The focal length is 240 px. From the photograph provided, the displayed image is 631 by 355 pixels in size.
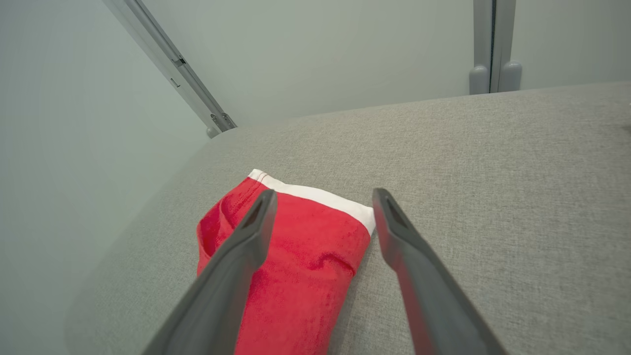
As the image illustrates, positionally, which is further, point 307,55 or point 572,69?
point 307,55

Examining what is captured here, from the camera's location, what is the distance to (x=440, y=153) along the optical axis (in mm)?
263

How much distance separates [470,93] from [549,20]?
0.636ft

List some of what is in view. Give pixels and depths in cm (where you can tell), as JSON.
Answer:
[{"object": "white band", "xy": [296, 190]}, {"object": "folded red cloth garment", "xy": [305, 261], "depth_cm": 18.8}]

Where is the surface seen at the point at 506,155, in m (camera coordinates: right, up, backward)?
(0.181, 0.021, -0.230)

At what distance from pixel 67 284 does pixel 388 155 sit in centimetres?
87.8

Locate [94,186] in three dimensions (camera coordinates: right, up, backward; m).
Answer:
(-0.638, -0.026, -0.696)

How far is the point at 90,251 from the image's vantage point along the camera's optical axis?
0.685 meters

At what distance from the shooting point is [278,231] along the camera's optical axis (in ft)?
0.695

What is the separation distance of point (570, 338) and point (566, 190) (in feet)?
0.361

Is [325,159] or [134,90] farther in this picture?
[134,90]

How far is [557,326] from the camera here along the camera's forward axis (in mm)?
138

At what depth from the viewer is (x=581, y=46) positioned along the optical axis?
1.502 ft

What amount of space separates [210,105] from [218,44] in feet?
0.924

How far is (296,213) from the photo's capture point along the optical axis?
0.724 feet

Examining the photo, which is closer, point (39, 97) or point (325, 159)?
point (325, 159)

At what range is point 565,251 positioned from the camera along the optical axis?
0.524 ft

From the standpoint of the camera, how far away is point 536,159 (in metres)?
0.214
